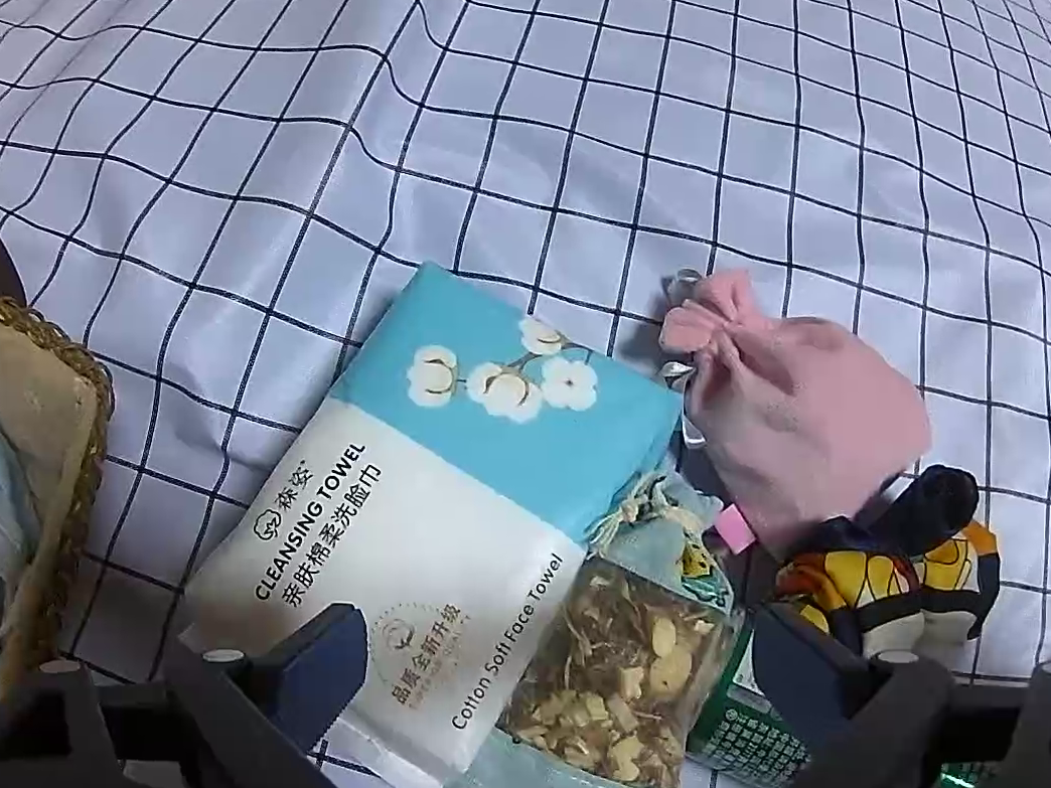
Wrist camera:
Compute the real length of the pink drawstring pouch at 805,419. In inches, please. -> 4 inches
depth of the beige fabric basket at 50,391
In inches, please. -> 7 inches
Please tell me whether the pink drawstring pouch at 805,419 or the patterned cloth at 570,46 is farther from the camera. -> the patterned cloth
